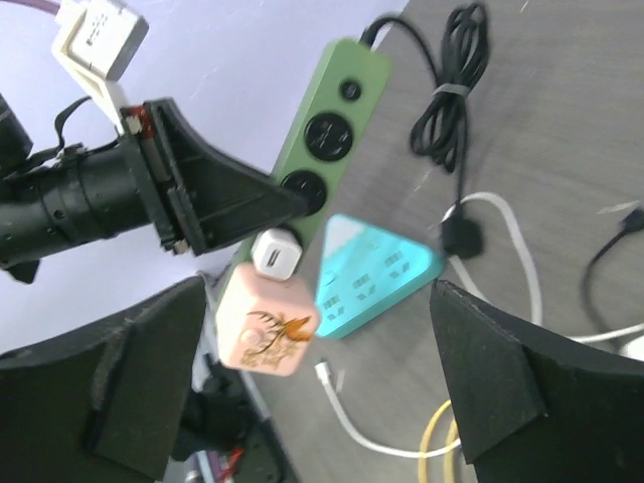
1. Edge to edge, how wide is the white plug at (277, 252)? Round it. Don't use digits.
Four centimetres
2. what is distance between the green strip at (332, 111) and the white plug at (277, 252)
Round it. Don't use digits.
Eleven centimetres
